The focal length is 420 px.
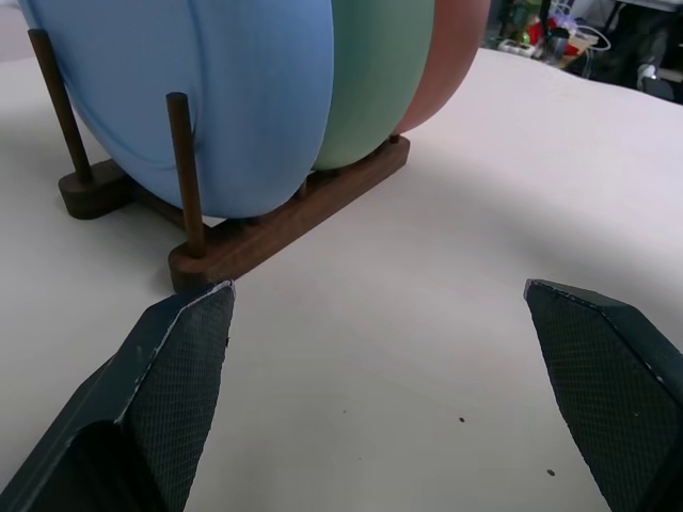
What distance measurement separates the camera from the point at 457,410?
6.85 inches

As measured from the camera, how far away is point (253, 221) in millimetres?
228

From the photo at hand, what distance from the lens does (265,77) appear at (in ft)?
0.462

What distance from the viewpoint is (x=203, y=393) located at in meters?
0.080

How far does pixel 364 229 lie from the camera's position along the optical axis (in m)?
0.265

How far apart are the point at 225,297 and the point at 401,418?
4.13 inches

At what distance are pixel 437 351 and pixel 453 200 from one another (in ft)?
0.464

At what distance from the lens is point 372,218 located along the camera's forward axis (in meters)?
0.276

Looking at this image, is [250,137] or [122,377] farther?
[250,137]

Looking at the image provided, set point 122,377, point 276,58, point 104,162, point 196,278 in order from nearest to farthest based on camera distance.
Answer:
point 122,377 → point 276,58 → point 196,278 → point 104,162

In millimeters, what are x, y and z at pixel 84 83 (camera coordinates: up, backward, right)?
(84, -200, -123)

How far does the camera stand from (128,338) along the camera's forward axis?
68 millimetres

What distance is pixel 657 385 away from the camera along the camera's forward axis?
0.061 m

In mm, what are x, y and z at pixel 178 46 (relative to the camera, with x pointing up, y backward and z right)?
(75, -147, -57)

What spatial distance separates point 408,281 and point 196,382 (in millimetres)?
168

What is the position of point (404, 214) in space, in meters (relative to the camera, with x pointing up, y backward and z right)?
(0.030, -0.282, 0.042)

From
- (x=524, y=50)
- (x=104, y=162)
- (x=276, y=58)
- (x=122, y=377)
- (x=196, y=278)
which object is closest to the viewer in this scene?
(x=122, y=377)

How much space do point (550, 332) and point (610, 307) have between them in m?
0.018

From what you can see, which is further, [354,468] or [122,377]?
[354,468]

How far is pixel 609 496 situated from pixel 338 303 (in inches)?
5.97

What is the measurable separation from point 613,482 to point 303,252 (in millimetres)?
188

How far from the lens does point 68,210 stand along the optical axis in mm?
240
